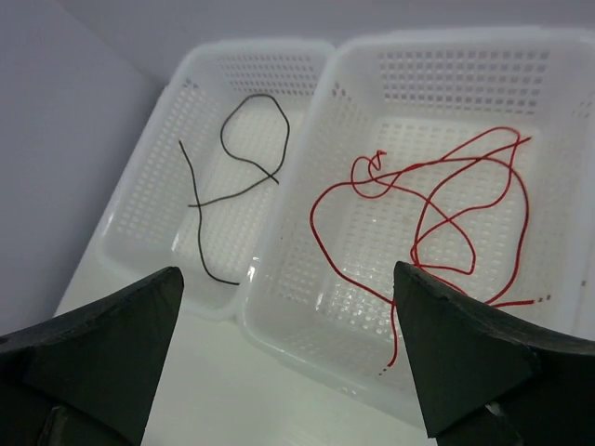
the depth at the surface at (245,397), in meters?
0.437 meters
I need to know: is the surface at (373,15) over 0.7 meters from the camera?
no
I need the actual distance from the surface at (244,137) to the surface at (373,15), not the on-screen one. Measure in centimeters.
26.4 centimeters
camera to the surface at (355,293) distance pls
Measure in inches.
16.2 inches
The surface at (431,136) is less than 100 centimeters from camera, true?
yes
